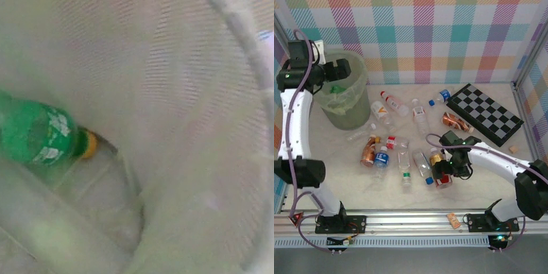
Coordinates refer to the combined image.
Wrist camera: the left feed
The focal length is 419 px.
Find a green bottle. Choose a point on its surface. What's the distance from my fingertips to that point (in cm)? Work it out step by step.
Where the fingertips would meet: at (164, 258), depth ≈ 9.3 cm
Green bottle: at (23, 135), depth ≈ 38.1 cm
Forward = object depth - fingertip depth = 38.1 - 9.3 = 28.8 cm
Right of the fingertips ≈ -12.6 cm
Down from the fingertips ≈ -0.4 cm
Straight-line distance = √(forward² + right² + down²) = √(28.8² + (-12.6)² + (-0.4)²) = 31.4 cm
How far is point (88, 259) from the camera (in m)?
0.43
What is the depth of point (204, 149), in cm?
29.1
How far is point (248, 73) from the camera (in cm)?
24.6
